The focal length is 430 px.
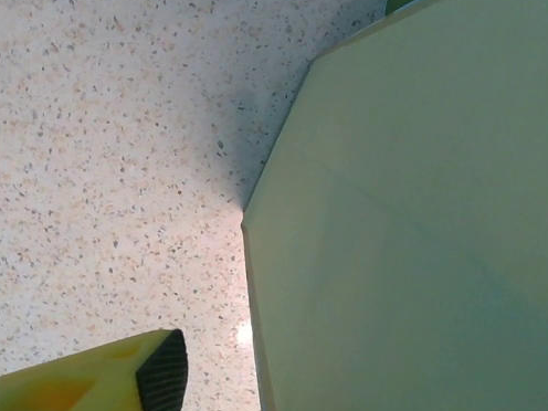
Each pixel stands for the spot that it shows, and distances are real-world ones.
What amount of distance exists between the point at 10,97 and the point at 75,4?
0.068 meters

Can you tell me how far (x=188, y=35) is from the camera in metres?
0.266

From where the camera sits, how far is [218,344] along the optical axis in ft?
1.020

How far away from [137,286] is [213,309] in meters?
0.054

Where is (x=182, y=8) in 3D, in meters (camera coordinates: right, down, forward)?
(-0.056, -0.121, 0.263)

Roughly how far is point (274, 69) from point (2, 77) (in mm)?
164

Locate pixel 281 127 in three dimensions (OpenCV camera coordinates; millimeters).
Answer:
(5, -51, 283)

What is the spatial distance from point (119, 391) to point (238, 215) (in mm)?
226

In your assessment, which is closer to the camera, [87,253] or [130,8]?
[130,8]

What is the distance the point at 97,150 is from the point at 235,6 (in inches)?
4.94

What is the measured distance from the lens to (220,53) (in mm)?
270

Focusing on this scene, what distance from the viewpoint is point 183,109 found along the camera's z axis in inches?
10.85

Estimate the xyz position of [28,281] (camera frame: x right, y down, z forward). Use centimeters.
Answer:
(-16.0, 4.9, 29.0)

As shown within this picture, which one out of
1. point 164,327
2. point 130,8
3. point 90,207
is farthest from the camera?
point 164,327

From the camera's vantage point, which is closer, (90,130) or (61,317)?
(90,130)

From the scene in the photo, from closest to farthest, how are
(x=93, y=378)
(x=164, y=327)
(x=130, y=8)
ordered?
(x=93, y=378) → (x=130, y=8) → (x=164, y=327)

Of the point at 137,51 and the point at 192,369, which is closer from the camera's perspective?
the point at 137,51

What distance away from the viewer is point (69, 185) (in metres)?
0.279

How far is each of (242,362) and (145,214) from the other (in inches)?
5.02

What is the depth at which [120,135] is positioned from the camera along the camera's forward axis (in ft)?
0.904

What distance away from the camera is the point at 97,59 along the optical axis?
26.5 centimetres

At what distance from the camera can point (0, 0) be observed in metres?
0.254

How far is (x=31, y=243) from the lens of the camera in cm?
28.5
